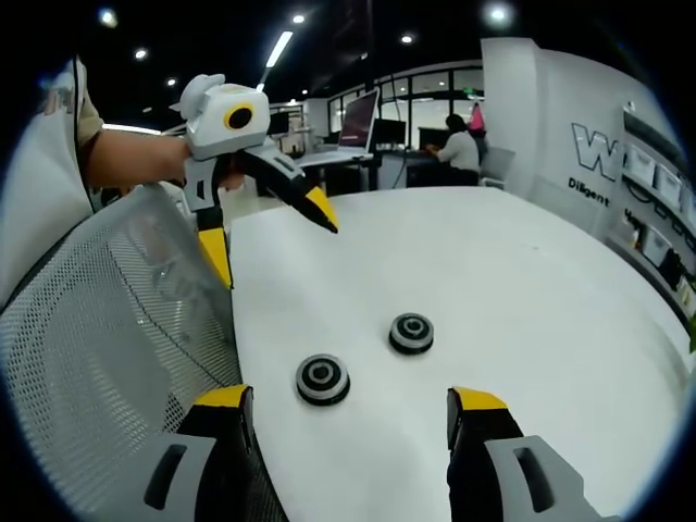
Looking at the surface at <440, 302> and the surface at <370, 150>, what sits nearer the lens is the surface at <440, 302>.
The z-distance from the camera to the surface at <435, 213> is fifty-three centimetres.
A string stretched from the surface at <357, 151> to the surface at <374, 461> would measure seventy-nine centimetres.
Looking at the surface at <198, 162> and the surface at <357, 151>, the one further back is the surface at <357, 151>.
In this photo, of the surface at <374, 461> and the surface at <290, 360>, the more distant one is the surface at <290, 360>.
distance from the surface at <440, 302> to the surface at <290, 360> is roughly eighteen centimetres
